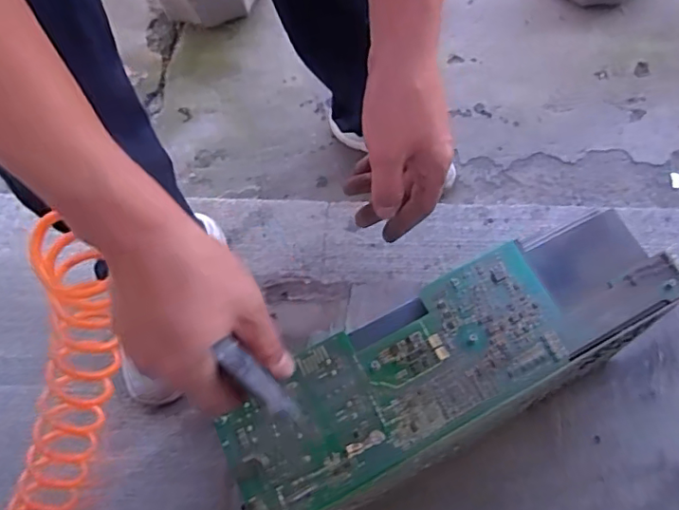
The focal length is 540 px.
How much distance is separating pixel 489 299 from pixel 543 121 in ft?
2.294

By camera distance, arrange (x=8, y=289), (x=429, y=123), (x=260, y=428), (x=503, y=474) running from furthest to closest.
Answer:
1. (x=8, y=289)
2. (x=503, y=474)
3. (x=260, y=428)
4. (x=429, y=123)

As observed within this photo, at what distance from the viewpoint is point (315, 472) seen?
41.0 centimetres

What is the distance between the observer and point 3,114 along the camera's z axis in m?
0.281

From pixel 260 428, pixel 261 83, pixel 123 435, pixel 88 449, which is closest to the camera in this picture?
pixel 260 428

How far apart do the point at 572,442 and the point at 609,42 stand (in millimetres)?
916

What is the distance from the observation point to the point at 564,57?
112.3 centimetres

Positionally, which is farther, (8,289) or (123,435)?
(8,289)

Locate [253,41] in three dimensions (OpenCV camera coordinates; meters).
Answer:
(-0.168, -0.440, 1.162)

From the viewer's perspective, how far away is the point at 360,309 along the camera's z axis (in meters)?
0.683

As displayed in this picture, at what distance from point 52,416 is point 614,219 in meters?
0.608

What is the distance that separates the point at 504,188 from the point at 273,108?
0.485m

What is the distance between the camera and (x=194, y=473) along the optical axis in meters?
0.746

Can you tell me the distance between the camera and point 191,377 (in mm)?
318

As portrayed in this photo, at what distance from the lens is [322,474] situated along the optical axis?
409 millimetres

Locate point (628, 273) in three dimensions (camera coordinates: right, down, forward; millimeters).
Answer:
(246, 16, 429)

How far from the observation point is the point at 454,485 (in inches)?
23.30

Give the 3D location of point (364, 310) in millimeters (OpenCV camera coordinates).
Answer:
(35, 69, 682)

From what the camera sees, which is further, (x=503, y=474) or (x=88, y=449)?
(x=88, y=449)

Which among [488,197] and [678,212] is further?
[488,197]

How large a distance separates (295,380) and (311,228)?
1.532ft

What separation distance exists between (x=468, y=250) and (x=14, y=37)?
2.129ft

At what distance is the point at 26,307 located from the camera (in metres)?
0.901
